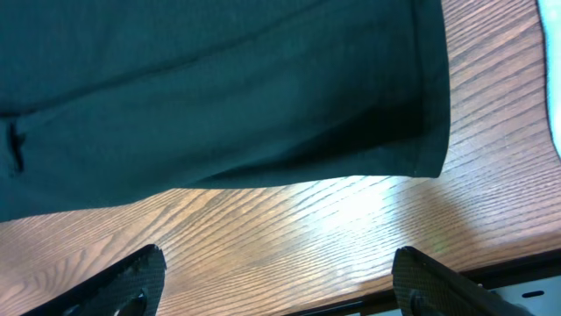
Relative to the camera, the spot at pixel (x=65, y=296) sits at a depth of 0.060 meters.
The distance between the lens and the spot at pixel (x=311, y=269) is 0.320 meters.
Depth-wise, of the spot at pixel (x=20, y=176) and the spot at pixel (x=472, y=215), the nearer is the spot at pixel (x=472, y=215).
